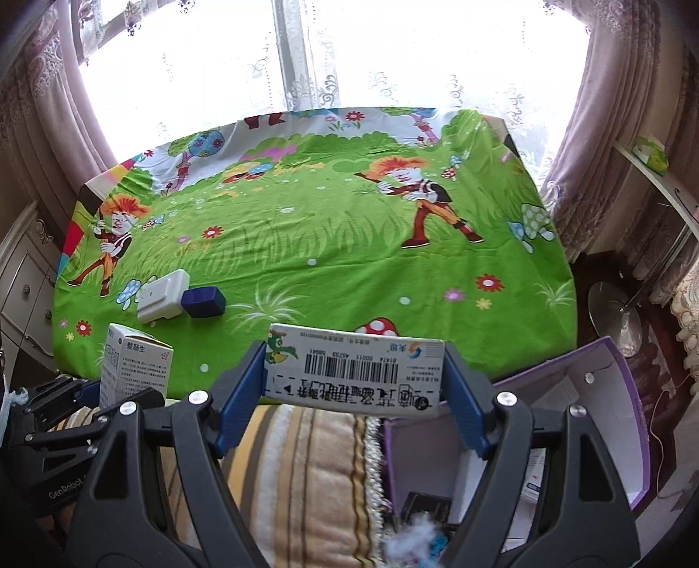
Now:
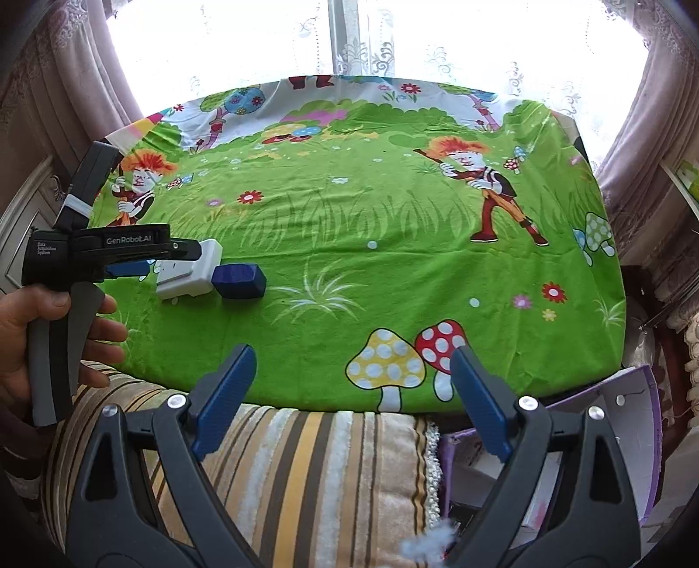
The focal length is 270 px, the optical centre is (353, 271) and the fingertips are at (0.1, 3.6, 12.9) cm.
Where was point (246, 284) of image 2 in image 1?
[208, 302]
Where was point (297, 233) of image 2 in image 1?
[250, 258]
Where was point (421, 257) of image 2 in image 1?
[355, 267]
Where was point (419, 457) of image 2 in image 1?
[356, 440]
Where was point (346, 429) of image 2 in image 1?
[287, 415]
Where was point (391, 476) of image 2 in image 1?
[325, 454]
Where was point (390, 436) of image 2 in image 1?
[327, 420]
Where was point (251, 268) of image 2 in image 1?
[212, 289]
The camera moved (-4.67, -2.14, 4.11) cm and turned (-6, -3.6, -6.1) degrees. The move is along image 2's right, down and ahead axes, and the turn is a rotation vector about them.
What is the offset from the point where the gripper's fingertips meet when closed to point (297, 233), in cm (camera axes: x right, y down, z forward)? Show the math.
In image 1: (250, 258)
Lens distortion: too large to triangulate
Depth by eye ≈ 30.2 cm
Right of the camera ≈ -6.5 cm
Down from the camera ≈ -4.4 cm
Offset = (right, down, depth) − fingertips = (-6.5, -4.4, 30.2) − (0.1, 3.6, 12.9) = (-6.6, -8.0, 17.3) cm
If I closed now, would that point be between the fingertips? no
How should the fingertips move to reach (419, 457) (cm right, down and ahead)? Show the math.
In image 1: (356, 440)
Lens distortion: too large to triangulate
Depth by eye ≈ 15.6 cm
Right of the camera ≈ 4.7 cm
Down from the camera ≈ 13.4 cm
Offset = (right, down, depth) − fingertips = (4.7, 13.4, 15.6) − (0.1, 3.6, 12.9) = (4.6, 9.8, 2.7) cm
If I closed now, would that point be between the fingertips? no
